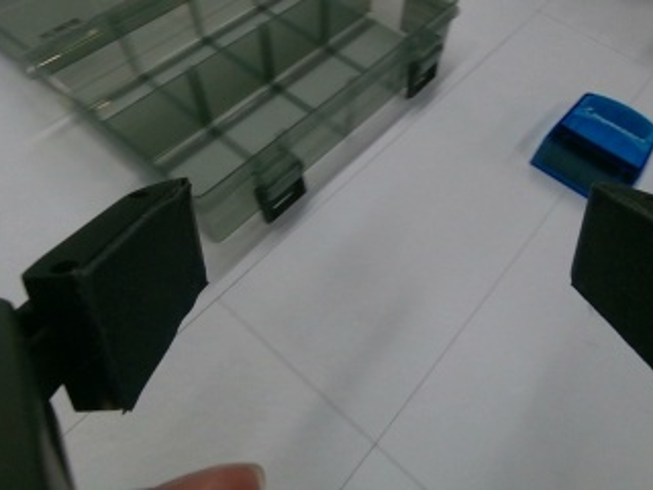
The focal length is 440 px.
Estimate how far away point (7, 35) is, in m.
0.267
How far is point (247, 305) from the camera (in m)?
0.200
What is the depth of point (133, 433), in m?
0.171
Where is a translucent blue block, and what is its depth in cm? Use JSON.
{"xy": [594, 150], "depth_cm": 23.4}
